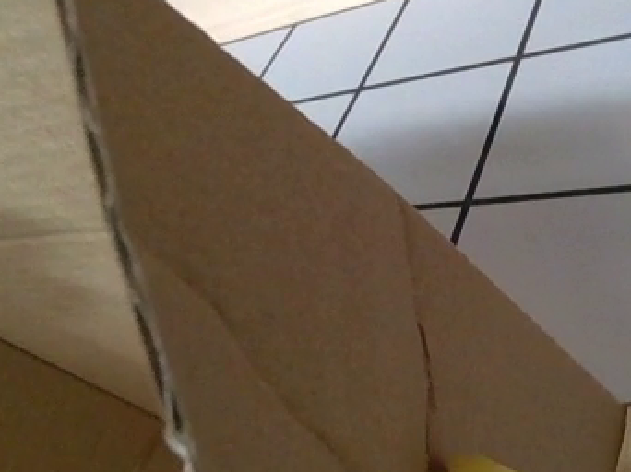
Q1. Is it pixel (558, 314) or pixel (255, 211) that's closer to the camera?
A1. Checking pixel (558, 314) against pixel (255, 211), the one with less depth is pixel (255, 211).

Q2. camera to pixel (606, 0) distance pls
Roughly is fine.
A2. In camera coordinates, pixel (606, 0) has a depth of 35 cm.

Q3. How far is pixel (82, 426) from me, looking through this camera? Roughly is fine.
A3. Looking through the camera, pixel (82, 426) is about 21 cm away.

